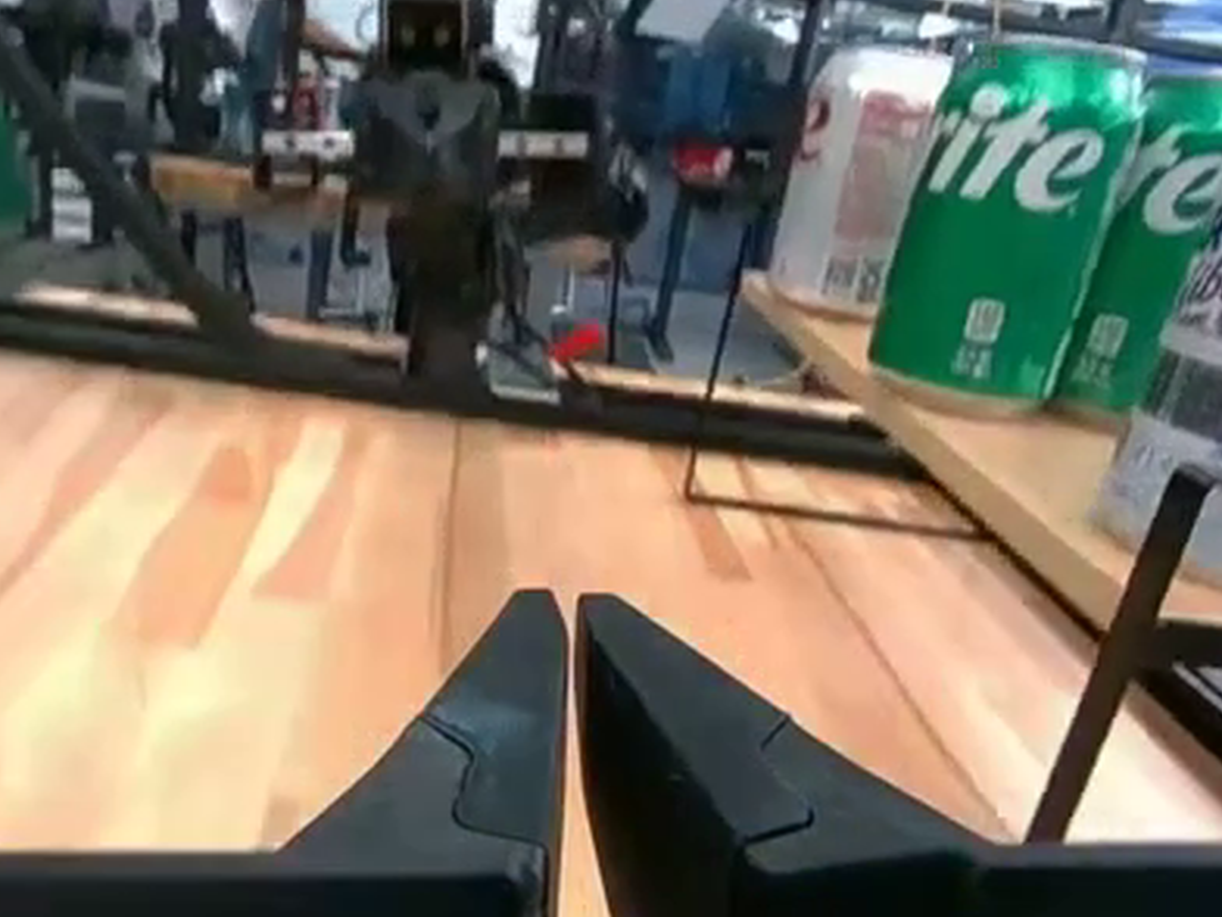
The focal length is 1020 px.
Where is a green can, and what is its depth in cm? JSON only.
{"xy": [1042, 95], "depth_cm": 31.7}
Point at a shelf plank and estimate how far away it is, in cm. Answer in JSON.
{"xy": [1020, 466], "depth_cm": 30.6}
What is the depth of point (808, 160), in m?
0.480
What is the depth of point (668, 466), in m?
0.677
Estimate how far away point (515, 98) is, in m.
0.539
